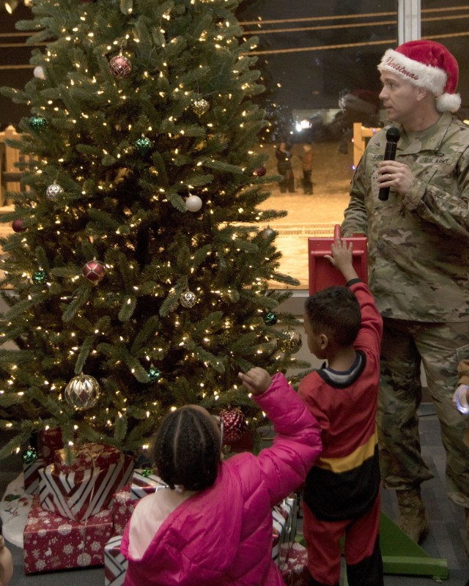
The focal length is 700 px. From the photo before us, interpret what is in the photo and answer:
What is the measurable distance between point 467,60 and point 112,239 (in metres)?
2.80

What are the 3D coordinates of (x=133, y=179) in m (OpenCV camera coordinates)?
(-0.41, -0.46, 2.85)

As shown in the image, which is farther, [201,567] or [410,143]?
[410,143]

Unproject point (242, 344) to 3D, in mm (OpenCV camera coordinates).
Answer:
(34, 208, 2816)

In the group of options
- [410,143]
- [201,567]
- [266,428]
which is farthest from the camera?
[266,428]

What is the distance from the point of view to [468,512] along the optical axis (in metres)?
2.63

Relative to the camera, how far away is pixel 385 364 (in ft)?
8.98

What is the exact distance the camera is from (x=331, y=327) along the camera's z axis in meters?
2.03

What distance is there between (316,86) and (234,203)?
6.22ft

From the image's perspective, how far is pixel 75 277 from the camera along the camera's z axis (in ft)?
8.95

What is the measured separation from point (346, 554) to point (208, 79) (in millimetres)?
1821

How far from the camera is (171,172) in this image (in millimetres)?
2795

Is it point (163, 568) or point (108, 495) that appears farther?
point (108, 495)

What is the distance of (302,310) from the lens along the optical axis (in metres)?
4.45

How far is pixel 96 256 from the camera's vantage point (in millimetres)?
2723

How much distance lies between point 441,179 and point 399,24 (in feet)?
7.43

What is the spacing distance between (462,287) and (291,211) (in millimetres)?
2195

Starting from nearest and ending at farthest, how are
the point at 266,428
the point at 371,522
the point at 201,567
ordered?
the point at 201,567 → the point at 371,522 → the point at 266,428

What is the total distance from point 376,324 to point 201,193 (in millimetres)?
1024

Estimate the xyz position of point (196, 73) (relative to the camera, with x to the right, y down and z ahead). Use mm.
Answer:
(-144, -838, 2672)

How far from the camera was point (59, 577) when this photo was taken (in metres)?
2.66

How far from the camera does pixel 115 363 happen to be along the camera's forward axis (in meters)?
2.79

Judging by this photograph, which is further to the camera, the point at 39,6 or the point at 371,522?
the point at 39,6
